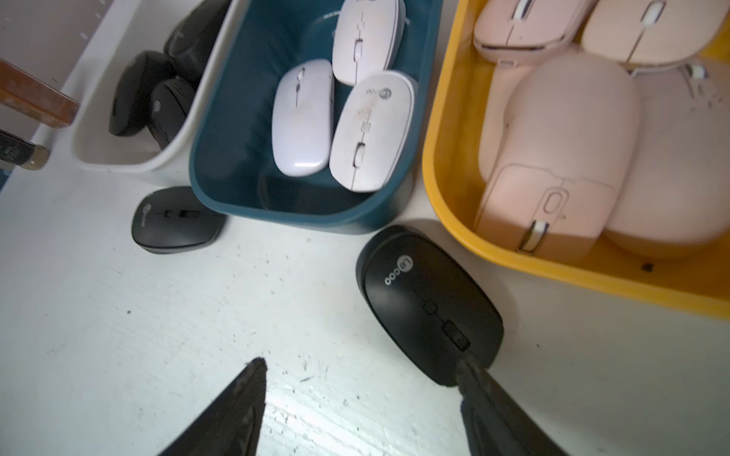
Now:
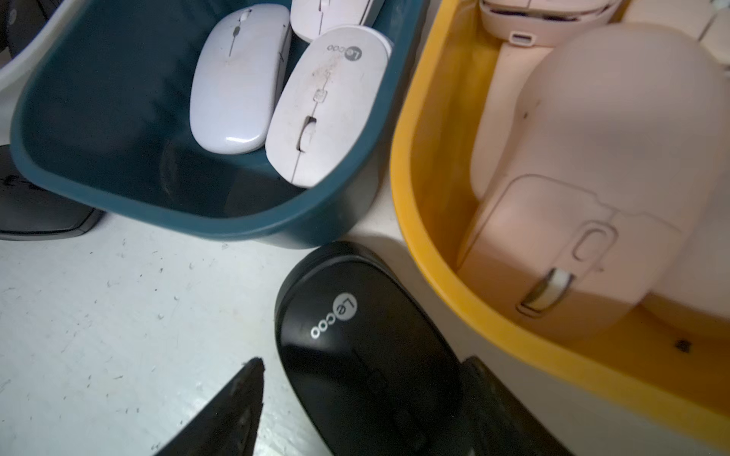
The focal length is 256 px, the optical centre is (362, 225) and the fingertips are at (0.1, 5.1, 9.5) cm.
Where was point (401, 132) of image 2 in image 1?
[428, 144]
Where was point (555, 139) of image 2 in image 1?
[525, 140]
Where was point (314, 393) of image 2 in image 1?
[391, 319]
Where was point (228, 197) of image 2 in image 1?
[308, 205]
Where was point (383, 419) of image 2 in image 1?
[437, 330]
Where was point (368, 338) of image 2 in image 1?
[423, 281]
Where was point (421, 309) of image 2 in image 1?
[454, 260]
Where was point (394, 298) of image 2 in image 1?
[435, 255]
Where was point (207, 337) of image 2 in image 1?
[306, 302]
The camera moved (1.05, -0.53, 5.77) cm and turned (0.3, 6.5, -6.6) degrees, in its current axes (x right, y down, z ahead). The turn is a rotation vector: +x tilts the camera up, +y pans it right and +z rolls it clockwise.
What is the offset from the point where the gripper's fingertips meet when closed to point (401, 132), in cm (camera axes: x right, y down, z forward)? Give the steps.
Match in image 1: (428, 144)
Lens distortion: small, but non-square pixels can throw off triangulation
Depth: about 7.6 cm
Right of the camera: about 1.2 cm
Down from the camera: about -2.6 cm
Offset = (right, down, depth) - fingertips = (1.2, -2.6, 7.6) - (0.1, 5.1, 9.5) = (1.1, -7.7, -1.9) cm
Would closing now pinch that exact spot? no
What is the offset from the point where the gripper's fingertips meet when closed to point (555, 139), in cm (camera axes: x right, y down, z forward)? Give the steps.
Match in image 1: (525, 140)
Lens distortion: small
Without the rotation = (525, 140) rotated by (-0.3, -6.5, 6.6) degrees = (494, 163)
Disparity in x = 494 - 555 = -61 px
Pixels from centre = 494 - 362 = 132 px
Depth = (focal length * move right - pixels from centre * move ahead) / disparity = (256 * 1.05 - 132 * 5.77) / (-61) = (268.8 - 761.64) / (-61) = -492.84 / (-61) = 8.1 cm
Right of the camera: about 6.1 cm
Down from the camera: about -2.5 cm
Offset = (right, down, depth) - fingertips = (6.1, -2.5, 8.1) - (0.1, 5.1, 9.5) = (6.0, -7.6, -1.4) cm
Would closing now pinch that exact spot? no
